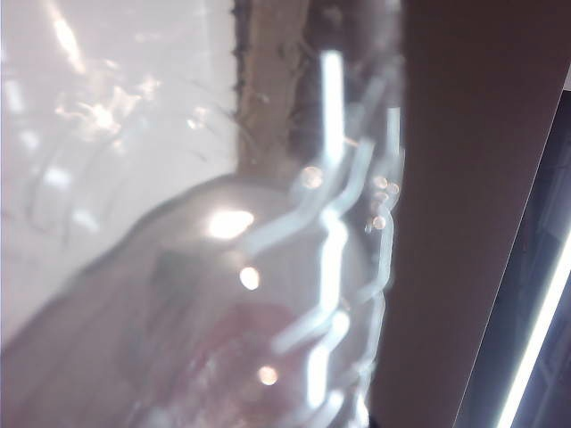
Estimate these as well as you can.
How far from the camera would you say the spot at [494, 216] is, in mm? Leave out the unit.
483
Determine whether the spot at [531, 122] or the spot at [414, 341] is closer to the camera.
spot at [531, 122]
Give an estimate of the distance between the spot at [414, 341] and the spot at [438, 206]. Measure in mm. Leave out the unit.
181
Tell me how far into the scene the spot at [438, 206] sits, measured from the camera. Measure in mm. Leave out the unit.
482
